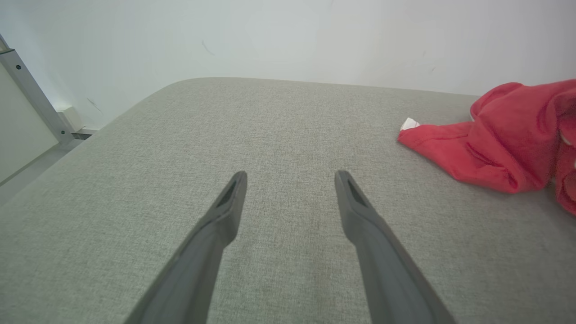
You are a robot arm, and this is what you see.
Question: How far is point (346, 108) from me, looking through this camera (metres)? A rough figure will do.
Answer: Depth: 0.31 metres.

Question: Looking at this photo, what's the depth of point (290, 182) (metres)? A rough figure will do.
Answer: It's 0.20 metres away.

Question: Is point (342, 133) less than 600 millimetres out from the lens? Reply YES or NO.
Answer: YES

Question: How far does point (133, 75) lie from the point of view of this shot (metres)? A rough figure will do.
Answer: I'd estimate 0.65 metres.

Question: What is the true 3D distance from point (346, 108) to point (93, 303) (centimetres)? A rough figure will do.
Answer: Approximately 33 centimetres.

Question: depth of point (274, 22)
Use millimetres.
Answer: The depth is 525 millimetres.

